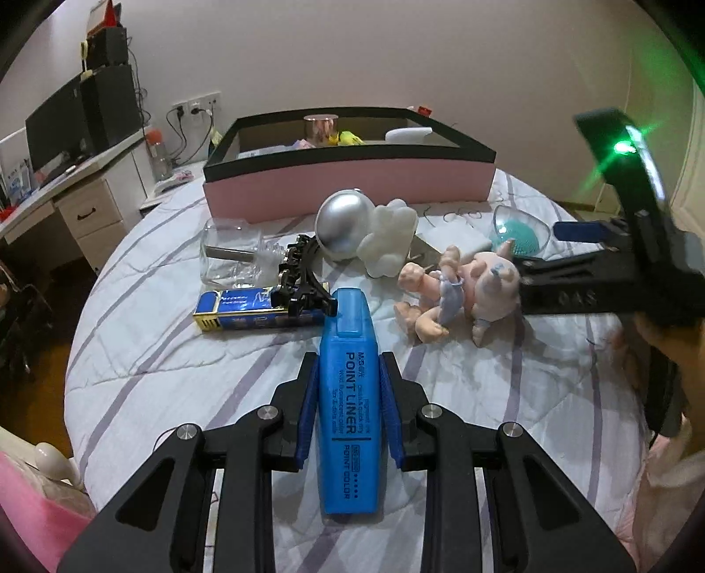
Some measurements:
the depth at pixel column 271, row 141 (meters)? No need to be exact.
Roughly 0.35 meters.

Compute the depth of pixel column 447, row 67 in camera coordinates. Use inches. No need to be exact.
I'd estimate 39 inches.

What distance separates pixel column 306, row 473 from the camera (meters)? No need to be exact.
It's about 0.09 meters away.

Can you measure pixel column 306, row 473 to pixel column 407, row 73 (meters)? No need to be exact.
1.51 meters

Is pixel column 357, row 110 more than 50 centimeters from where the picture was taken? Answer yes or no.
No.

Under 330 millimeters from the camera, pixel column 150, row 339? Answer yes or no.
Yes.

